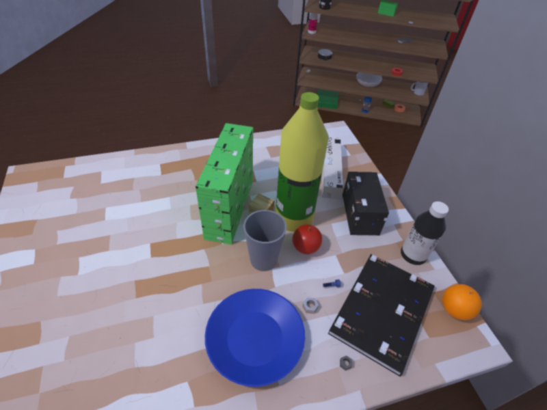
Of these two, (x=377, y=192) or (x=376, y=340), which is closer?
(x=376, y=340)

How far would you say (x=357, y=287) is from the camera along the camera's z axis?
2.330 ft

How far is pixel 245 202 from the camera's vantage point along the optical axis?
858mm

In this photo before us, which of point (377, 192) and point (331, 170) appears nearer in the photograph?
point (377, 192)

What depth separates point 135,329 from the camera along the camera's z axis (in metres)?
0.65

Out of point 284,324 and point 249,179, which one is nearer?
point 284,324

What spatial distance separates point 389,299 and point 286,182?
0.30 m

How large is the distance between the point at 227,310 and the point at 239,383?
13.1 centimetres

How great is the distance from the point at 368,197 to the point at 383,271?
15.9 centimetres

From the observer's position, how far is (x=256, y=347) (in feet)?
2.08

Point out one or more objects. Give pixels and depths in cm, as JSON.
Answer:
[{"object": "box", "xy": [364, 203], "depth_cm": 77.3}, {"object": "plate", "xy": [254, 337], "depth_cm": 64.4}, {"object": "bottle", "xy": [301, 164], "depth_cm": 66.8}]

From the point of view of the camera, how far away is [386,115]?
2.35m

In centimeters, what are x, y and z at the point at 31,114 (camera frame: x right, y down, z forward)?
(-146.2, -54.8, 220.6)

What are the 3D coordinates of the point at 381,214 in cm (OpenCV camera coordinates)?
(22.7, 2.1, 76.4)

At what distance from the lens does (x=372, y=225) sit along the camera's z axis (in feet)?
2.59

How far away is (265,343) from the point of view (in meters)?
0.64

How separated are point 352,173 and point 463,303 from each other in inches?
13.63

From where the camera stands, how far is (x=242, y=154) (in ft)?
2.41
